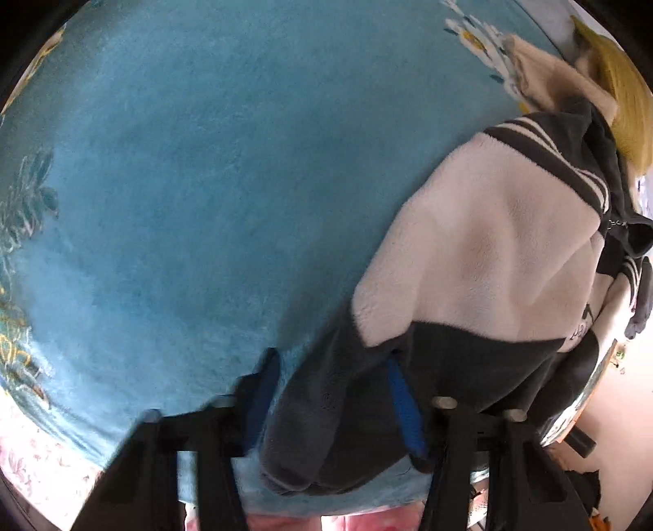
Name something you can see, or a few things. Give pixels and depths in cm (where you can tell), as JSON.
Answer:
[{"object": "teal plush blanket", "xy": [183, 184]}, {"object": "black-and-white fleece jacket", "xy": [489, 244], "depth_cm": 10.3}]

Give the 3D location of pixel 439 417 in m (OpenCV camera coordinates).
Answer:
(0.036, 0.045, 0.064)

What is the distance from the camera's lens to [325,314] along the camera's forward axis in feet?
0.367

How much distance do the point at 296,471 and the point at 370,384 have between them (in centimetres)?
6.9

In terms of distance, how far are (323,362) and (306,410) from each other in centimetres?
2.8

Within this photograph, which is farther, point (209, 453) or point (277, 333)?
point (277, 333)

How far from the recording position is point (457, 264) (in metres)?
0.106

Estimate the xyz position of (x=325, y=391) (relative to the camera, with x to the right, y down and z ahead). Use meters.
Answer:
(0.000, 0.053, 0.105)

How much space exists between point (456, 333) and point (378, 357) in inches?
1.91

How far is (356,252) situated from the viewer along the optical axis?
0.107m

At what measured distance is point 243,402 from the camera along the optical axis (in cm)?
7.2

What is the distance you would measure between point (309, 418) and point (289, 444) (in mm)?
22

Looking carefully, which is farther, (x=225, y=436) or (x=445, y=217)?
(x=445, y=217)

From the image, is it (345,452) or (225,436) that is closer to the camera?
(225,436)

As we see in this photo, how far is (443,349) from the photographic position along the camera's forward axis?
4.54 inches

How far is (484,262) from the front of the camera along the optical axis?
4.11 inches

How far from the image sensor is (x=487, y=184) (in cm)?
10.1

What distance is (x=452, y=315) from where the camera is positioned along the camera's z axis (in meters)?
0.111
